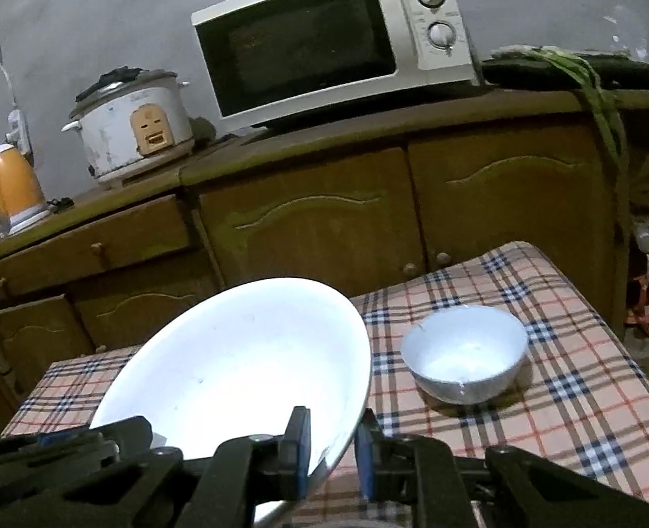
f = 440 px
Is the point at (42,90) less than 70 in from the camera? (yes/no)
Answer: Yes
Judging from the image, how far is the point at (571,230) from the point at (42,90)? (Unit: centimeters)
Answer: 154.6 cm
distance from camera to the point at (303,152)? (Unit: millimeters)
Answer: 703 mm
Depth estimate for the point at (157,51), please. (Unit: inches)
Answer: 43.9 in
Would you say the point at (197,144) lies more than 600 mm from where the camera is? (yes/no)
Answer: Yes
